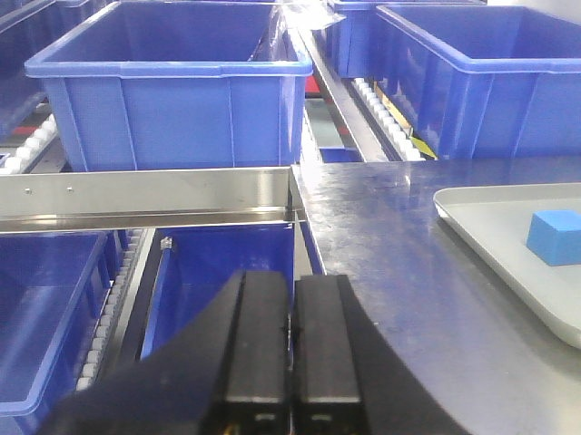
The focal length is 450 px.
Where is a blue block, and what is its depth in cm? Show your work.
Position in the image: (556, 237)
Edge pixels: (553, 210), (553, 265)
Size in the image = 265 - 210 = 55 px
True size ≈ 4.8 cm
Distance from the camera = focal length * true size / size in the image = 450 * 4.8 / 55 = 39.3 cm
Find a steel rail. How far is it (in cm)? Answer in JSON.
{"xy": [146, 194], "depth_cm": 63.8}
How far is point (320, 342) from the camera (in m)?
0.083
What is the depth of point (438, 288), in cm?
36.5
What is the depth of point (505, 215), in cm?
46.8
